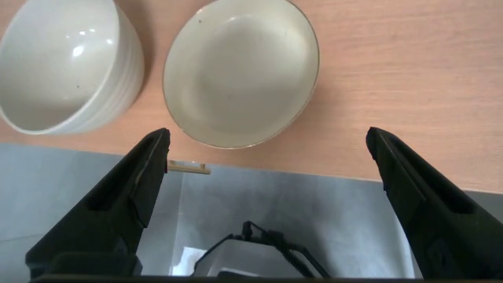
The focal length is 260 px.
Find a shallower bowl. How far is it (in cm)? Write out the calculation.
Pixel: (242, 72)
Endpoints: (163, 74), (317, 74)
Size in pixels = 317 - 163 = 154 px
Real size ≈ 14.9 cm
Distance from the camera = focal length × real size / size in pixels = 260 × 14.9 / 154 = 25.2 cm
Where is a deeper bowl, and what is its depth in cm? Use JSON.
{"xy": [67, 63], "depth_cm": 29.5}
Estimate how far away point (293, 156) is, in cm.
22.8
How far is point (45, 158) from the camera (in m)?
0.56
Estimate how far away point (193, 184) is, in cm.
110.5
